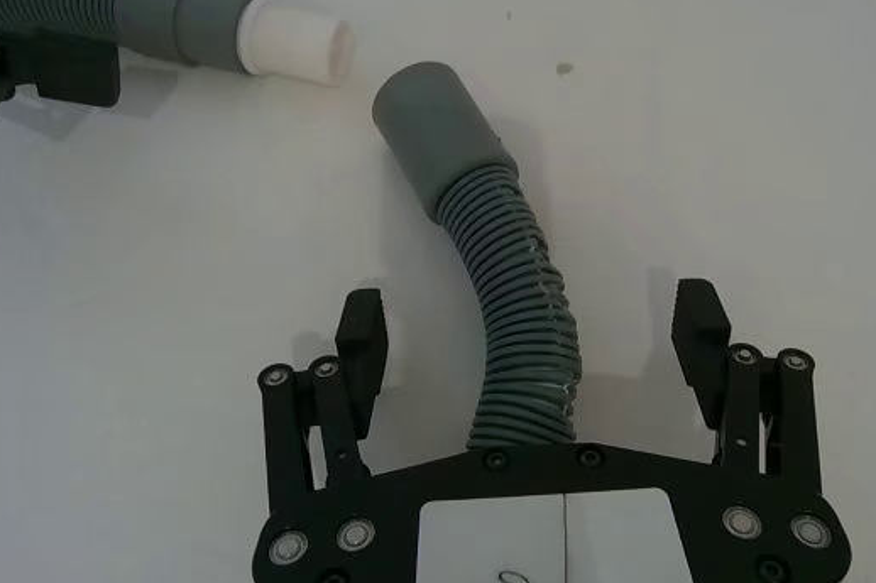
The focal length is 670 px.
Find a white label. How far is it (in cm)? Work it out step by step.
Pixel: (562, 558)
Endpoints: (418, 565), (687, 565)
Span in pixels = 687 - 418 = 269 px
Physical span ≈ 3.9 cm
Distance from the camera = focal length × physical span / span in pixels = 670 × 3.9 / 269 = 9.7 cm
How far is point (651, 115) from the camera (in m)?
0.19
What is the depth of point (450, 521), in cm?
10.3
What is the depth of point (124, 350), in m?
0.16
